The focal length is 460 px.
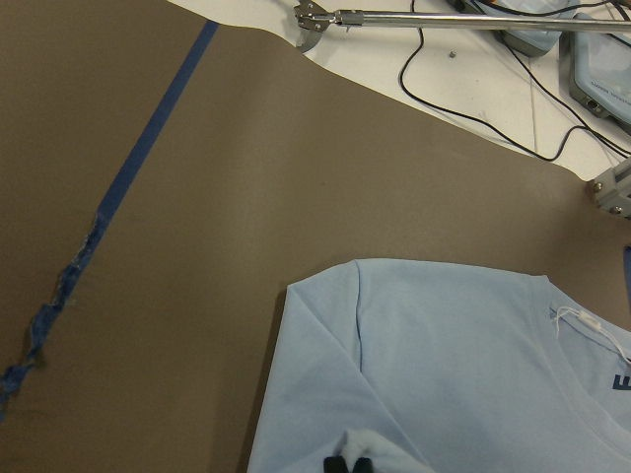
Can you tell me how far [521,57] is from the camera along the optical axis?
2.310 ft

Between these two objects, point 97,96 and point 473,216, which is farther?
point 473,216

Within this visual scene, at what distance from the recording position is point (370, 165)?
35.4cm

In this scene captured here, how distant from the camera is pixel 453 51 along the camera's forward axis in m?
0.653

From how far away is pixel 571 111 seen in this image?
680 mm

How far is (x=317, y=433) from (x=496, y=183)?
26.1 cm

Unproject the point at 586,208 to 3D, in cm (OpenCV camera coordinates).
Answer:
(24.4, -2.8, 41.4)

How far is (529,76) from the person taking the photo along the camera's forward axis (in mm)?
689

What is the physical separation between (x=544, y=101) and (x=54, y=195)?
2.152 feet

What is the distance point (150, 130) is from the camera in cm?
30.4

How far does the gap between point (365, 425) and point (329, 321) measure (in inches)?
2.42

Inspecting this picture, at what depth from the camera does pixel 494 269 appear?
1.129ft

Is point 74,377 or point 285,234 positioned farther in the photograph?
point 285,234

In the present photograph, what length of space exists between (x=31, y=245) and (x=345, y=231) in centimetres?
18.8

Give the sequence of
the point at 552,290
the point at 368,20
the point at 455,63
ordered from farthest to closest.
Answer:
1. the point at 455,63
2. the point at 368,20
3. the point at 552,290

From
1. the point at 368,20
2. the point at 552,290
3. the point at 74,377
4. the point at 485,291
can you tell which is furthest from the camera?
the point at 368,20

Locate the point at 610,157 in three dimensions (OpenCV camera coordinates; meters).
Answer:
(0.424, -0.118, 0.658)

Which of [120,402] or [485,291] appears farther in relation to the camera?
[485,291]

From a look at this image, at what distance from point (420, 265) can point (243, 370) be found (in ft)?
0.474

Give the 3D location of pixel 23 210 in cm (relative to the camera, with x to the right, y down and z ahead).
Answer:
(-16.2, -1.6, 25.3)

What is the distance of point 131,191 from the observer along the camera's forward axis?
280 mm

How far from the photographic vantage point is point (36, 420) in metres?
0.210

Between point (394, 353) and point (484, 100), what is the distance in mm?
466
